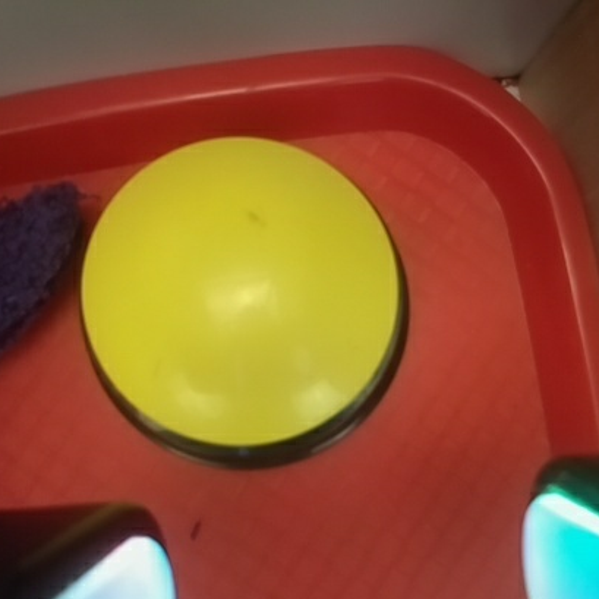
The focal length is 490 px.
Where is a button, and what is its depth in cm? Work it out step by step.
Location: (245, 290)
Edge pixels: (241, 138), (241, 451)
Apparent size = 451 - 138 = 313 px
Physical size ≈ 6.8 cm
Distance = focal length · physical size / apparent size = 490 · 6.8 / 313 = 10.6 cm
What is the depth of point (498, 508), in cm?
14.6
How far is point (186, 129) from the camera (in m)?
0.126
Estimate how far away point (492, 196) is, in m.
0.143
